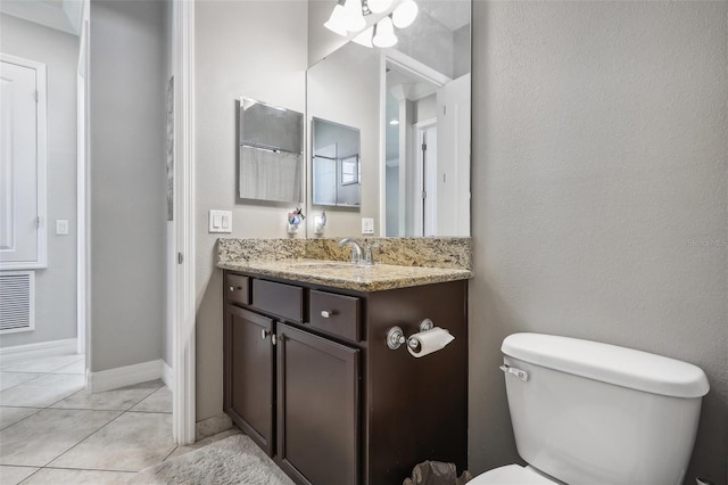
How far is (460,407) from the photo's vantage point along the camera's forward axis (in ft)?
4.42

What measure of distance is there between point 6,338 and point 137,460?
214 cm

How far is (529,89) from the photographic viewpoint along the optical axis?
1205 millimetres

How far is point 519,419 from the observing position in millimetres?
1049

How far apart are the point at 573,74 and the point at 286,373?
143 centimetres

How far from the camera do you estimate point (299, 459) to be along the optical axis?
4.26 ft

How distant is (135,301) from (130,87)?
4.80 ft

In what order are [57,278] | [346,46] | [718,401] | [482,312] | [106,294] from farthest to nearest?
[57,278] > [106,294] > [346,46] > [482,312] > [718,401]

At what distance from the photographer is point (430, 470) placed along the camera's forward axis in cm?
114

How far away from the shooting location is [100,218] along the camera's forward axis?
2.30 m

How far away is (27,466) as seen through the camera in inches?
59.2

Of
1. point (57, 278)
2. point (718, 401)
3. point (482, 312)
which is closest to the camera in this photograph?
point (718, 401)

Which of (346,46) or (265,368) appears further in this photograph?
(346,46)

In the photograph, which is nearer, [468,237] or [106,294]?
[468,237]

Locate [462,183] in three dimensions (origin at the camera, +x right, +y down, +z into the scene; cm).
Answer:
(39, -23, 140)

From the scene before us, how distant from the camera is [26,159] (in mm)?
2752

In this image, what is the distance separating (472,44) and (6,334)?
3.75 meters

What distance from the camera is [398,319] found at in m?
1.12

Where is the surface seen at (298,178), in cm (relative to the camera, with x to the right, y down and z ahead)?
(-39, -38, 212)

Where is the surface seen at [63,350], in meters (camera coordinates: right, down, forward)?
(-2.52, 0.90, 2.96)

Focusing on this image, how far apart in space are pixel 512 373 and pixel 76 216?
353 centimetres

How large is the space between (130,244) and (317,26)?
6.16 feet

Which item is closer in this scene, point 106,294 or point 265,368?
point 265,368
